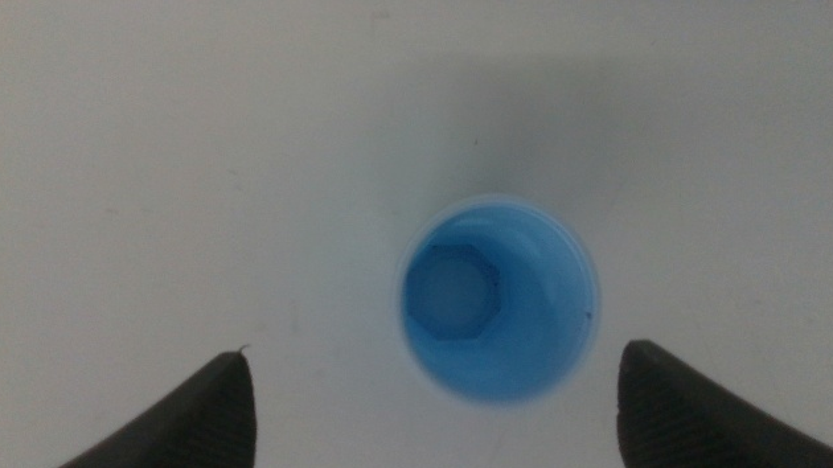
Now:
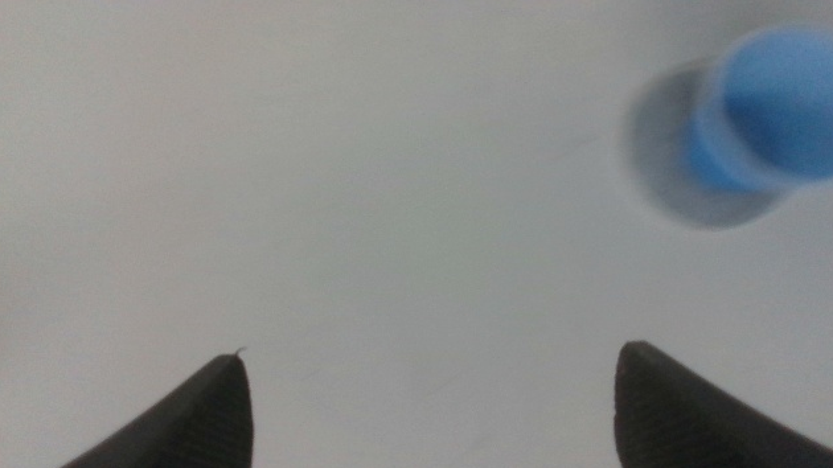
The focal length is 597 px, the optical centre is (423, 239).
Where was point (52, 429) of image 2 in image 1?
out of view
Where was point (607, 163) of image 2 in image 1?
out of view
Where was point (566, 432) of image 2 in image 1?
out of view
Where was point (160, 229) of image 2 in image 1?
out of view
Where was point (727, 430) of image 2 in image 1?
on the gripper
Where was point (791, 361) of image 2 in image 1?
out of view
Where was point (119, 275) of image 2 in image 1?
out of view
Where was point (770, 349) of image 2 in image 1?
out of view
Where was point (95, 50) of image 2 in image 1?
out of view
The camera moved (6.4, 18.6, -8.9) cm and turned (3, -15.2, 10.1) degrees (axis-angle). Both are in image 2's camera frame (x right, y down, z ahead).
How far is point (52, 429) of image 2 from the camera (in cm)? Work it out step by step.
Match in image 1: out of view, so can't triangulate
Depth by eye ≈ 34.2 cm
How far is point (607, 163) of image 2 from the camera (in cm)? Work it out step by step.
Match in image 1: out of view, so can't triangulate
Depth by eye ≈ 32.5 cm
